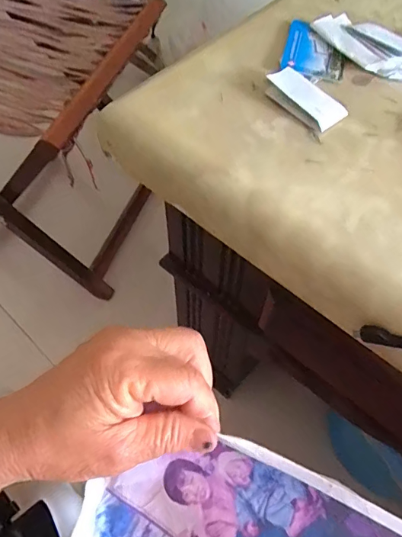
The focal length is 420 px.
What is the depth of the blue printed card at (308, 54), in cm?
38.4
